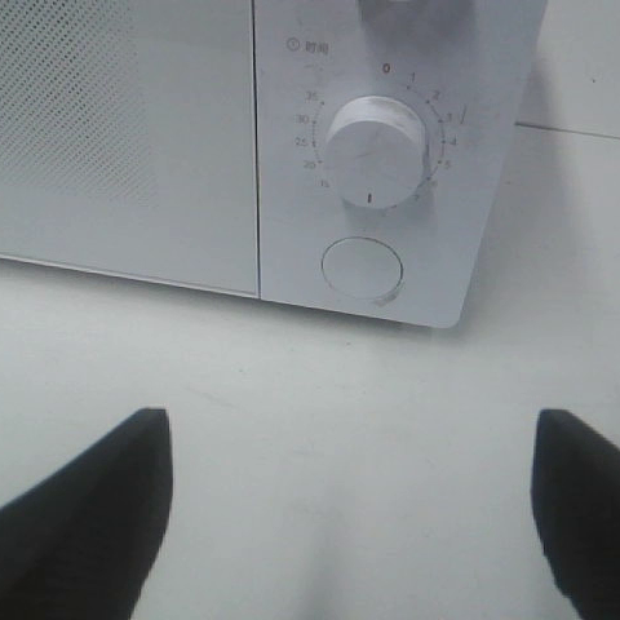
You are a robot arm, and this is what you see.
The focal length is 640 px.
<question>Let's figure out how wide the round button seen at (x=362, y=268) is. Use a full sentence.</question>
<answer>The physical width of the round button seen at (x=362, y=268) comes out to 3.5 centimeters.</answer>
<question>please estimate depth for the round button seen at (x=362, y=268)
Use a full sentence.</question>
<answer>Measured from the camera, the round button seen at (x=362, y=268) is 27.9 centimeters away.</answer>
